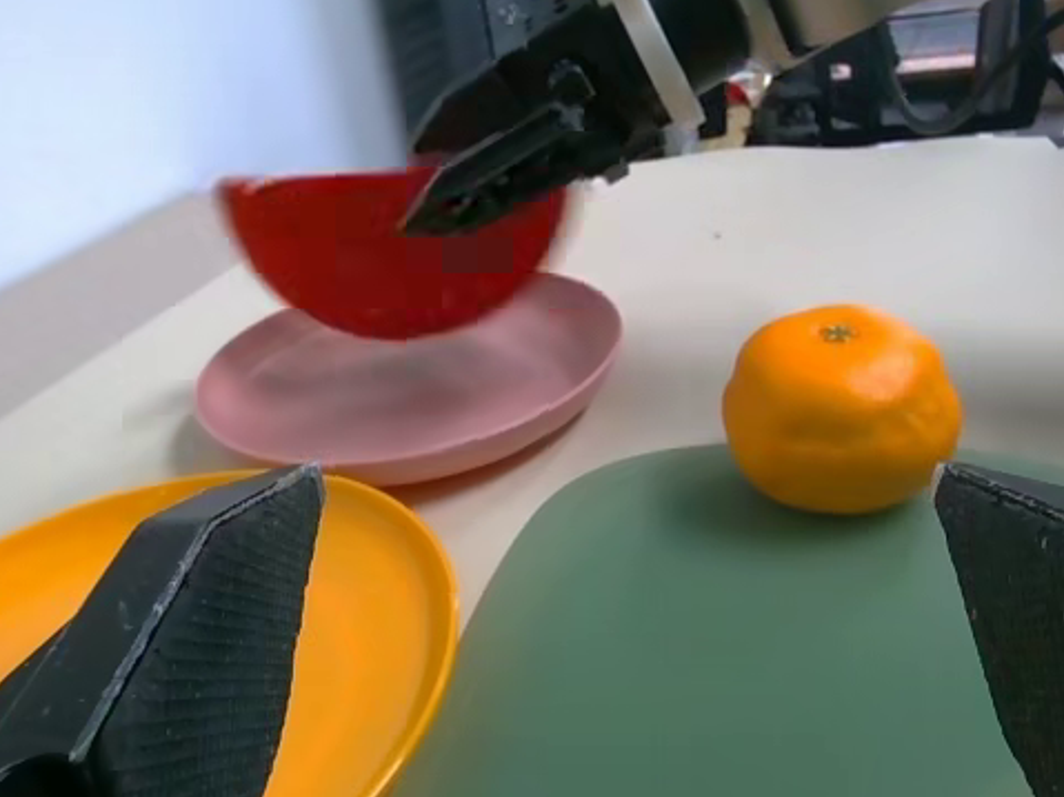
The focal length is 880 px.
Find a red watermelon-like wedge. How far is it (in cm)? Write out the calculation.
Location: (329, 265)
Edges: (252, 264), (551, 243)
Apparent size = sqrt((551 - 252)^2 + (264 - 243)^2) = 300 px
Real size: about 12.6 cm
Depth = focal length * real size / apparent size = 880 * 12.6 / 300 = 37.0 cm
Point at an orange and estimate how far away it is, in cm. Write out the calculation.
Location: (842, 414)
Edges: (723, 410), (960, 410)
Apparent size = 960 - 723 = 237 px
Real size: about 7.4 cm
Depth = focal length * real size / apparent size = 880 * 7.4 / 237 = 27.5 cm
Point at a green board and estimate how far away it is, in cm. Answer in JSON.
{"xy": [718, 731], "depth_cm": 23.5}
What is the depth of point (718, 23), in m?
0.29
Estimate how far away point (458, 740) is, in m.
0.24
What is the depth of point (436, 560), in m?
0.28
